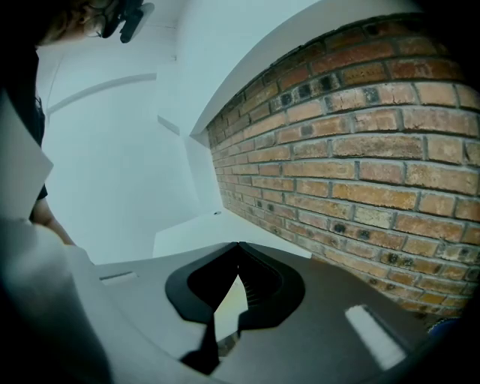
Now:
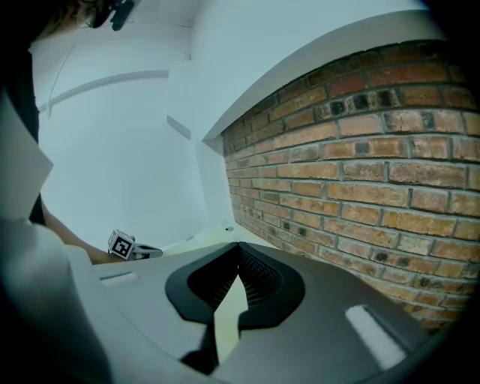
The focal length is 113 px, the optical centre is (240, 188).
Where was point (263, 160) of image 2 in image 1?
[238, 149]
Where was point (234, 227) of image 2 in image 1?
[221, 211]
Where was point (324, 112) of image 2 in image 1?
[276, 105]
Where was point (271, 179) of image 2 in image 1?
[244, 165]
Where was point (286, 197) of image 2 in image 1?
[256, 179]
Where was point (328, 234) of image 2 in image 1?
[289, 207]
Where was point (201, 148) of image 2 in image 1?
[189, 143]
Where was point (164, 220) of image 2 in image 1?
[160, 209]
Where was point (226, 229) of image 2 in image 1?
[215, 213]
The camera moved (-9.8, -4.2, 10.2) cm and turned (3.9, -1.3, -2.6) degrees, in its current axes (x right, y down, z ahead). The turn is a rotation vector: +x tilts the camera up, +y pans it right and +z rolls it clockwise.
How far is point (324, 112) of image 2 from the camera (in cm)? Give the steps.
In image 1: (276, 105)
Lens distortion: too large to triangulate
Depth ≈ 24.8 cm
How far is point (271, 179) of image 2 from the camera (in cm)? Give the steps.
In image 1: (244, 165)
Lens distortion: small
With the camera's turn undone = (244, 165) rotated by (-3.9, 1.3, 2.6) degrees = (247, 173)
Disparity in x = 247 - 271 = -24 px
Pixels from centre = 247 - 240 = 7 px
Depth = (focal length × move right - pixels from centre × move ahead) / disparity = (113 × (-9.8) - 7 × 10.2) / (-24) = (-1107.4 - 71.4) / (-24) = -1178.8 / (-24) = 49.1 cm
